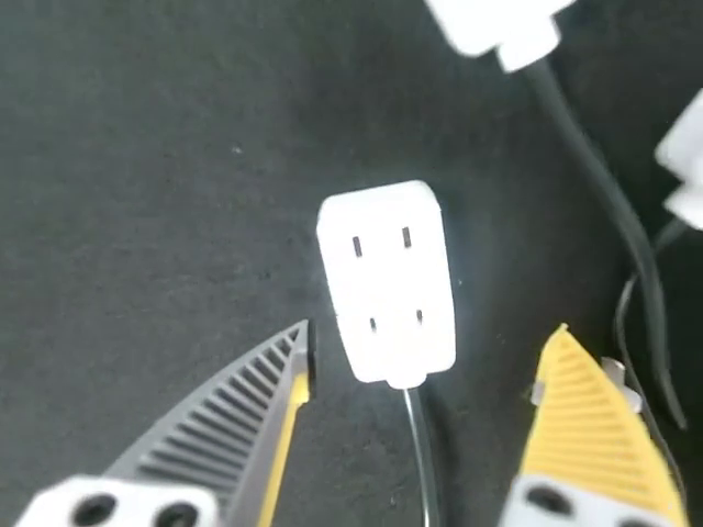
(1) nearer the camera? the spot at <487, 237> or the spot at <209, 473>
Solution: the spot at <209, 473>
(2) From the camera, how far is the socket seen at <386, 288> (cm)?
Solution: roughly 12.8 cm
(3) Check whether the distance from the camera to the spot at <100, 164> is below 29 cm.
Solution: yes
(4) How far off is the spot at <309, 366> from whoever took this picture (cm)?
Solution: roughly 11.6 cm
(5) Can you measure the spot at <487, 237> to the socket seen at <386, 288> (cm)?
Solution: roughly 3.1 cm
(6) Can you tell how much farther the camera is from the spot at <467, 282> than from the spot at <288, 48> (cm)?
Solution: roughly 2.3 cm
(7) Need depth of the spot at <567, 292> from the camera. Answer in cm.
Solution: roughly 14.0 cm
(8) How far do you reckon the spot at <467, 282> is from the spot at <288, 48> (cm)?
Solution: roughly 7.7 cm
